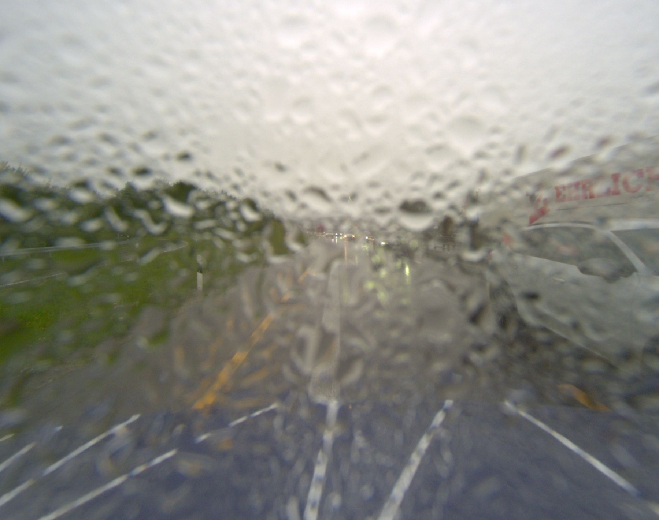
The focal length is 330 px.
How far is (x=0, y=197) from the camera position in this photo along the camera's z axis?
75.9ft

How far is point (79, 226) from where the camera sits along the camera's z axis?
33916mm

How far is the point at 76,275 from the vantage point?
12777 millimetres

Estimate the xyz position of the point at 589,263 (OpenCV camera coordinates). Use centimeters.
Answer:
(358, 4, 450)

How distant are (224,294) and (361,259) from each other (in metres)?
10.9

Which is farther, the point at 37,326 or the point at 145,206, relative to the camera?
the point at 145,206

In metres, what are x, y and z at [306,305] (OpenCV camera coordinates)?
(-0.53, 1.01, 7.69)

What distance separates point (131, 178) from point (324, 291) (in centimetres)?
8611

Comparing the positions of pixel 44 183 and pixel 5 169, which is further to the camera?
pixel 44 183

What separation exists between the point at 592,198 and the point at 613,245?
379 inches

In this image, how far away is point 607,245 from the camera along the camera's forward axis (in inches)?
148

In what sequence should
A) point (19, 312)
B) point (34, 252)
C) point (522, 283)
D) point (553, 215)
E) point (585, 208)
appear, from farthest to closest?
point (34, 252) > point (553, 215) > point (585, 208) > point (19, 312) > point (522, 283)

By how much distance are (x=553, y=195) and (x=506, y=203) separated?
12.5 feet

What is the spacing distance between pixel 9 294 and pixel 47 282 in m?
1.42

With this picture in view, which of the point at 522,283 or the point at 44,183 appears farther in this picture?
the point at 44,183

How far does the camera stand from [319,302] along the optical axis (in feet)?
25.9

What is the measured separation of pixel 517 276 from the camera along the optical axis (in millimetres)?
4463

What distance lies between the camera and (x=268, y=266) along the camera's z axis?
1653 centimetres

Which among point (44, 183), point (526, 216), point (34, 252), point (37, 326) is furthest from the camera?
point (44, 183)

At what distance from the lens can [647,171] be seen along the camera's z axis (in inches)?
357

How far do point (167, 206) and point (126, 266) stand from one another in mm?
62150

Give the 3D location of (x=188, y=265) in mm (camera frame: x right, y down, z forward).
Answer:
(-7225, 255, 17358)

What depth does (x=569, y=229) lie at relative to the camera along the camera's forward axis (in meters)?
12.5
